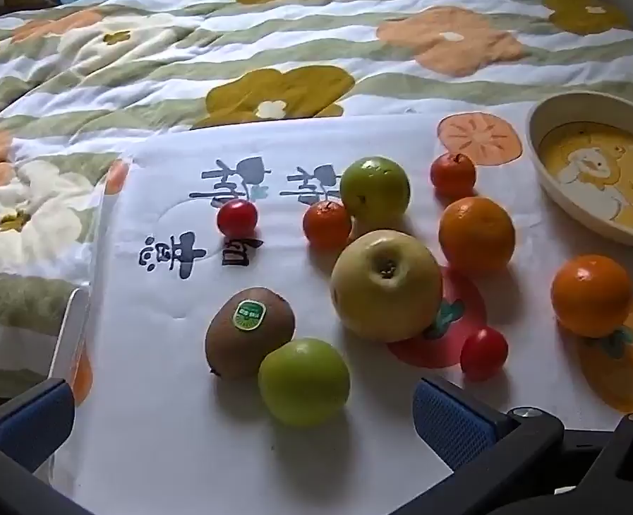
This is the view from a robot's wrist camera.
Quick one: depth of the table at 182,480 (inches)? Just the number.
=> 11.4
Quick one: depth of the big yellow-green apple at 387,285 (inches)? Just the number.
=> 12.3
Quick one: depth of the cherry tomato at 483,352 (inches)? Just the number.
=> 12.4
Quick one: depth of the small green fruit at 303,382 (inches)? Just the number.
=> 11.3
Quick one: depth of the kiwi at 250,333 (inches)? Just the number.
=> 12.5
